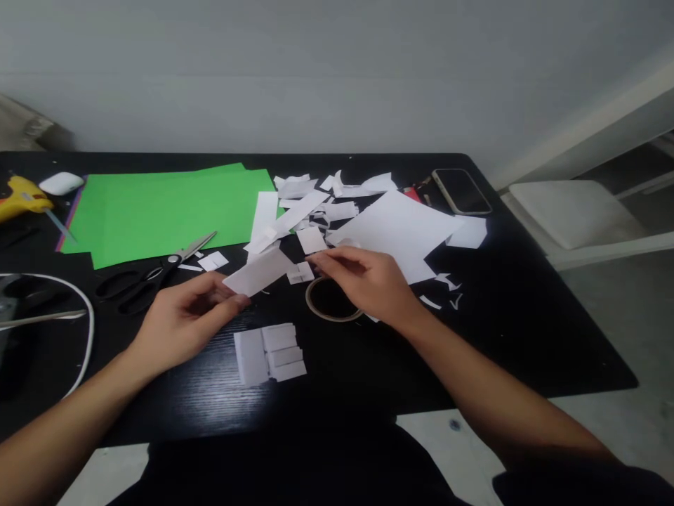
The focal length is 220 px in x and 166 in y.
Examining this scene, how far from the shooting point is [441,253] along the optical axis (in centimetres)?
44.4

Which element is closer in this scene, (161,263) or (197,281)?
(197,281)

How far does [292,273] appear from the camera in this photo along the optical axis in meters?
0.33

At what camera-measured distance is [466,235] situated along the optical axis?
17.38 inches

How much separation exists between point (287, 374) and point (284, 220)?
0.959 feet

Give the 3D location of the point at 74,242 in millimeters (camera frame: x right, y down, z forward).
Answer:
(-397, -20, 265)

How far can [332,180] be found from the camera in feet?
1.44

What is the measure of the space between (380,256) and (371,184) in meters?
0.28

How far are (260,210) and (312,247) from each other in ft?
0.44

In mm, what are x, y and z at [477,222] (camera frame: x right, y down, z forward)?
(233, -71, 443)

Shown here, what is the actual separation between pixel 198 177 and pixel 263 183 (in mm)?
131

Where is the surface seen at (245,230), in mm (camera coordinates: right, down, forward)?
(-152, -50, 350)

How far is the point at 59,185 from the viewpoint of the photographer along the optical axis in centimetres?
28.5

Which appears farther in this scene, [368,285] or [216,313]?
[368,285]

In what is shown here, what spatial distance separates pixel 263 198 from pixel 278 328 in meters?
0.29

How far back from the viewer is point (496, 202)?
51.9 cm

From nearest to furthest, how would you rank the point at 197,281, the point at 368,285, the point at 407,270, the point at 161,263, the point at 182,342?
the point at 182,342
the point at 197,281
the point at 368,285
the point at 161,263
the point at 407,270

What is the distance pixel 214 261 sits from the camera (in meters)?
0.31

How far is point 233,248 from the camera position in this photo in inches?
13.03

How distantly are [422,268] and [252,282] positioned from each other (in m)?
0.29

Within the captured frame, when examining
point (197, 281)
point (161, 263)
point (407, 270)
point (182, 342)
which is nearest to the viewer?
point (182, 342)

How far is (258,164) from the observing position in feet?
2.22
